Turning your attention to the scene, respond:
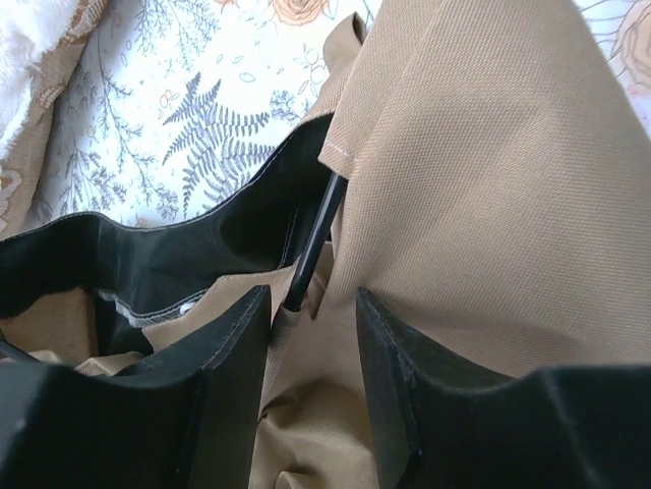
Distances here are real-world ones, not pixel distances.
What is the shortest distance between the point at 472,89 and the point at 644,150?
0.046m

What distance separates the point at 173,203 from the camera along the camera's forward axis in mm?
287

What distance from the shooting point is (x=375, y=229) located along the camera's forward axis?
125 millimetres

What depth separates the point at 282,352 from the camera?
0.516 feet

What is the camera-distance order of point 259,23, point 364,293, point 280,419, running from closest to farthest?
point 364,293 → point 280,419 → point 259,23

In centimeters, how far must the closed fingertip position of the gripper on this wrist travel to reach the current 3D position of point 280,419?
7.4

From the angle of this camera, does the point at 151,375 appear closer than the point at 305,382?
Yes

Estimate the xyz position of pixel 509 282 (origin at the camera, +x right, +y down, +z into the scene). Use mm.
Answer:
(55, 10, 114)

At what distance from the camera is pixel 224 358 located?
0.081 m

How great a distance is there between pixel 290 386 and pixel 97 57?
0.969ft

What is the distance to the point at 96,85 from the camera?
1.034 feet

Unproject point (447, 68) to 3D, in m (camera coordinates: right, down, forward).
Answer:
(0.034, -0.047, 0.104)

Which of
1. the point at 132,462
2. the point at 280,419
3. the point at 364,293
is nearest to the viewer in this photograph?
the point at 132,462

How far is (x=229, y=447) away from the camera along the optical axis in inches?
3.19

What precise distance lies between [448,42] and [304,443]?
0.547 ft

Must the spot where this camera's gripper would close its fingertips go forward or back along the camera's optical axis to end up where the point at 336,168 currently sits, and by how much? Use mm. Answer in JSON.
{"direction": "back", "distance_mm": 26}

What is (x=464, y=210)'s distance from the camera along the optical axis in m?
0.116

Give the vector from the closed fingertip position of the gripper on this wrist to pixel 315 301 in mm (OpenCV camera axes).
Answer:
(1, 3, 7)

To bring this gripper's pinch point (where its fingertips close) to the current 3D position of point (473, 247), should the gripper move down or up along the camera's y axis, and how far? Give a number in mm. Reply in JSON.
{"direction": "up", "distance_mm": 18}

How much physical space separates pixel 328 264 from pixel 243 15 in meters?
0.173

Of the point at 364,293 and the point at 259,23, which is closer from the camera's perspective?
the point at 364,293

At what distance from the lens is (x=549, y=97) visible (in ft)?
0.322

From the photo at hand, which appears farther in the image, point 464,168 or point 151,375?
point 464,168

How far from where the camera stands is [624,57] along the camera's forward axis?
0.494 feet

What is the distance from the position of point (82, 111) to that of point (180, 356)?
1.073 ft

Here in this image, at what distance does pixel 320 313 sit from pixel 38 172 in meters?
0.327

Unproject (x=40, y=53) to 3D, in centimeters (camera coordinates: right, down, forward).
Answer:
(-18.7, -13.1, 26.6)
